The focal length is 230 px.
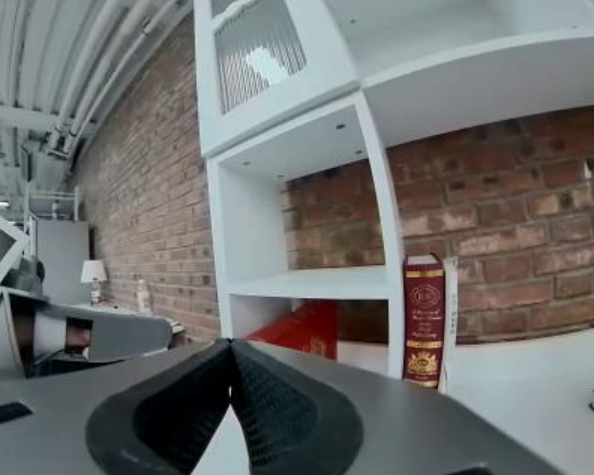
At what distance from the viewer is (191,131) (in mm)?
885

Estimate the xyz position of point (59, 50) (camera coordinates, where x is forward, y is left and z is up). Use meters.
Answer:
(0.827, 1.786, 1.582)

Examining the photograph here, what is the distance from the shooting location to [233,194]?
423 mm

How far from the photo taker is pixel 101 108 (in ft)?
4.794

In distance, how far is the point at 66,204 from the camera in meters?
1.746

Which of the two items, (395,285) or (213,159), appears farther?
(213,159)

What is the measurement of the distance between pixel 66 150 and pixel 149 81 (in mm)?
1708

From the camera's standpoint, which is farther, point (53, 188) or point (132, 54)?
point (53, 188)

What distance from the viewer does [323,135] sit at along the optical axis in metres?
0.358

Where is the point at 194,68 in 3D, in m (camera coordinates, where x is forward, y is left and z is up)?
(0.874, 0.457, 0.851)

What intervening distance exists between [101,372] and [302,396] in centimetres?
7.2

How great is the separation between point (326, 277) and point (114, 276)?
169.5 cm

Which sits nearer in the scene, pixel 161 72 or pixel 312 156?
pixel 312 156

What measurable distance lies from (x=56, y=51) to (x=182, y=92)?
1529mm

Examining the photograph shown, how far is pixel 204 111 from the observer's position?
1.265 feet

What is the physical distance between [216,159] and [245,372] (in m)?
0.387

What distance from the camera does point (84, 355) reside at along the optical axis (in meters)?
0.095

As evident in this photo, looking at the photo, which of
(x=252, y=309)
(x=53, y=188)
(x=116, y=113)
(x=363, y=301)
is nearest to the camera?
(x=252, y=309)

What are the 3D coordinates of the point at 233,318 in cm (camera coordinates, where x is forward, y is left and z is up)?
(38.5, 10.9, -14.8)

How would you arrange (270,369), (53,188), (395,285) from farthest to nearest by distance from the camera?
(53,188) → (395,285) → (270,369)

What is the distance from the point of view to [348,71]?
263mm

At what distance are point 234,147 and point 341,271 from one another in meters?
0.324

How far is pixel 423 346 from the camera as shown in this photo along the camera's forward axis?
0.962ft
